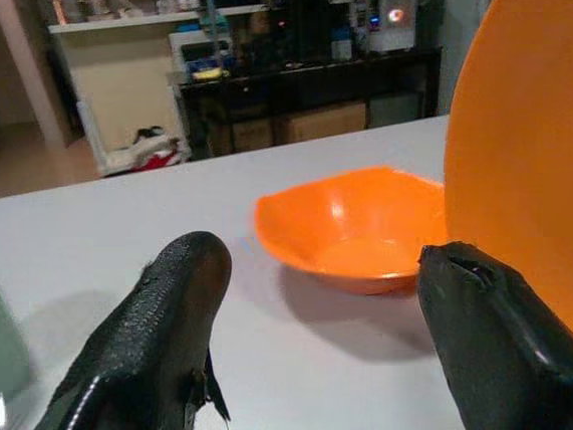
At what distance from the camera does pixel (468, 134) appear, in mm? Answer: 223 millimetres.
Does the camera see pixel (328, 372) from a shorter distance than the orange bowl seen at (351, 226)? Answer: Yep.
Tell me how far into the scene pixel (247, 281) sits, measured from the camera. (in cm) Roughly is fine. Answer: 37 centimetres.
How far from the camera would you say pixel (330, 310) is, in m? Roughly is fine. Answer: 0.32 metres.
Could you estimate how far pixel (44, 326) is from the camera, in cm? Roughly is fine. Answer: 35 centimetres.
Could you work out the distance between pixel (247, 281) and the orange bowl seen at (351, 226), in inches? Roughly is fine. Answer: 5 inches.
